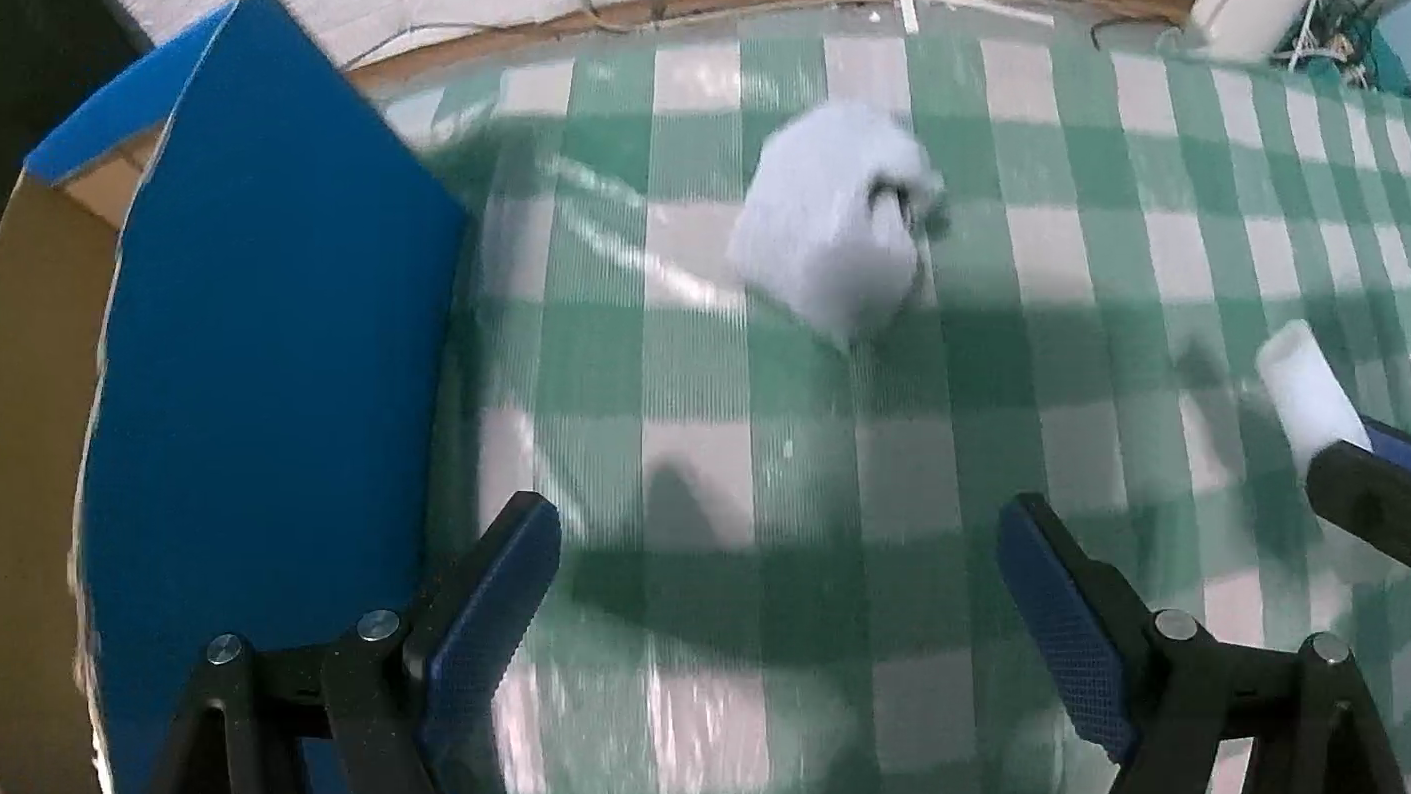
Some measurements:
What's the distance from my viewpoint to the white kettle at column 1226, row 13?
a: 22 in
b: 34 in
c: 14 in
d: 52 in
a: 22 in
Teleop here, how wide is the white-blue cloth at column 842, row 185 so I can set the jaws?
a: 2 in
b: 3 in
a: 2 in
